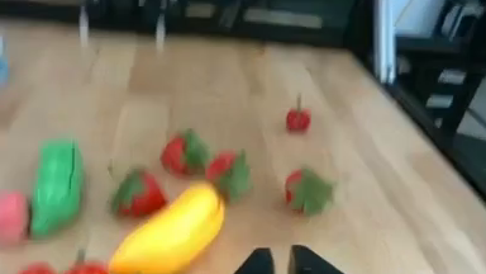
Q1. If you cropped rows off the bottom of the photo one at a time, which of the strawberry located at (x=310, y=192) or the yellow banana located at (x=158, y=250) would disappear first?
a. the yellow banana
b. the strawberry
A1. a. the yellow banana

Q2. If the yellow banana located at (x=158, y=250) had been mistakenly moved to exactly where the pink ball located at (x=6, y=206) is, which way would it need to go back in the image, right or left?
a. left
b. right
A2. b. right

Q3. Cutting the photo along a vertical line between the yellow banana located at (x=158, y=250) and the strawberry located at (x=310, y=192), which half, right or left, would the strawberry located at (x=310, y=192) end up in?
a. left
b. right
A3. b. right

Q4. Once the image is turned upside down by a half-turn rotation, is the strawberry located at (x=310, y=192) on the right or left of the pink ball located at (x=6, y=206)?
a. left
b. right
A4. a. left

